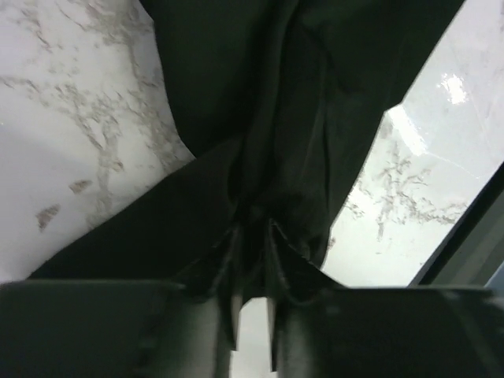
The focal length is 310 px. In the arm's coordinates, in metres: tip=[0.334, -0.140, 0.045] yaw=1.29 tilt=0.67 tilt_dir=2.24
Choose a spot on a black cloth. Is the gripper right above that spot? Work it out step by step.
Black cloth: pixel (260, 119)
Where the gripper would land: (242, 217)
Gap right in the picture: about 0.013 m
Gap up in the picture: about 0.049 m
Picture right, in the arm's axes = (cos(yaw), sin(yaw)) = (cos(1.29), sin(1.29)) = (0.277, 0.961)
Picture up, in the arm's axes = (-sin(yaw), cos(yaw)) = (-0.961, 0.277)
Move = gap right * picture right + gap up * picture up = 0.013 * (0.277, 0.961) + 0.049 * (-0.961, 0.277) = (-0.043, 0.026) m
New position = tip + move = (0.334, -0.140) + (-0.043, 0.026) = (0.291, -0.114) m
Distance to move = sqrt((-0.043)^2 + 0.026^2) = 0.050 m
Lined up (within 0.02 m)? 0.050 >= 0.02, so no
